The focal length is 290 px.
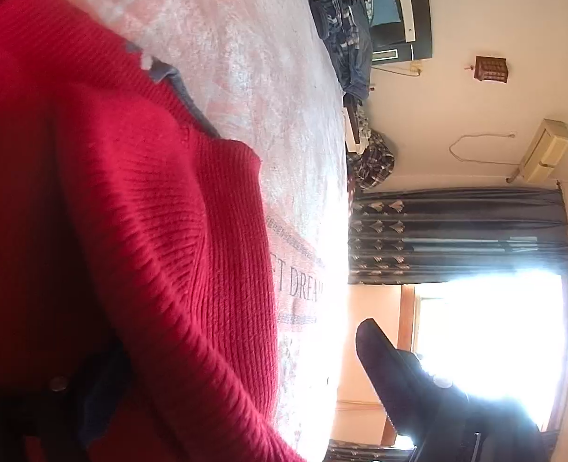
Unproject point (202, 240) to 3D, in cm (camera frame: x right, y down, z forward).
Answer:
(-3.8, 0.4, 13.3)

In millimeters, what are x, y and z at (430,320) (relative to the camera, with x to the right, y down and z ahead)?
(1389, 801, 2345)

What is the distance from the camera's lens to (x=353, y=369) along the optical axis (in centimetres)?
233.2

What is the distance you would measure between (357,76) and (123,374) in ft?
4.413

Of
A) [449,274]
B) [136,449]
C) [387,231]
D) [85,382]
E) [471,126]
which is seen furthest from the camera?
[387,231]

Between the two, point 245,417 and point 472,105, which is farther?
point 472,105

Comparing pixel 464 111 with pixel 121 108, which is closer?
pixel 121 108

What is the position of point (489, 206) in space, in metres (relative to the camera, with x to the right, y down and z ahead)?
(2.067, -0.264, 2.327)

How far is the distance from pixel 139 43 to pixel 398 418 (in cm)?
22.7

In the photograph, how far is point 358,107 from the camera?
1.703m

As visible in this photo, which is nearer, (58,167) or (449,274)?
(58,167)

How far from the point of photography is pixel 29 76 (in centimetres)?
7.0

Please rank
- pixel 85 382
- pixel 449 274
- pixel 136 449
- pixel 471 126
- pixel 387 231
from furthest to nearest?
1. pixel 387 231
2. pixel 449 274
3. pixel 471 126
4. pixel 136 449
5. pixel 85 382

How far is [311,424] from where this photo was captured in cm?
53.1

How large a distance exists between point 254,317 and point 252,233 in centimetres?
5.3

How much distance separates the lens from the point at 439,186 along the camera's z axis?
260.9 cm

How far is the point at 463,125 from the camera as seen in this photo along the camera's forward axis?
1916 mm

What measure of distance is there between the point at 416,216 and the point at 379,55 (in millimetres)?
1600

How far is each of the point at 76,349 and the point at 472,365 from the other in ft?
9.685

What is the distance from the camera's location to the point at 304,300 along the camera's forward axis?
0.463 m

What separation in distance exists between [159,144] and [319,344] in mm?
544

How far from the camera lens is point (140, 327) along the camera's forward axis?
0.074 metres

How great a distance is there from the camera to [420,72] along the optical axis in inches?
60.98
